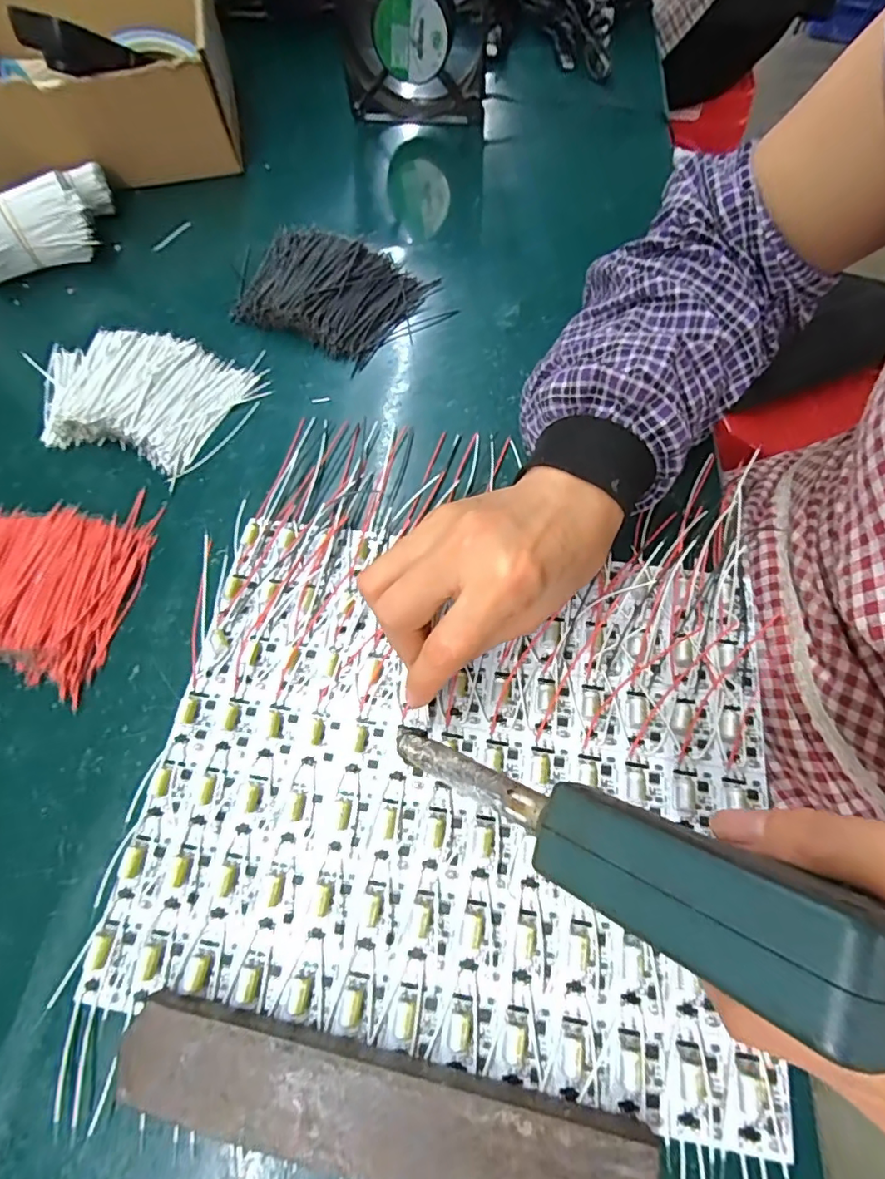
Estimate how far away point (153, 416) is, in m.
0.356
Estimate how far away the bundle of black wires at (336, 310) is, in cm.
39.8
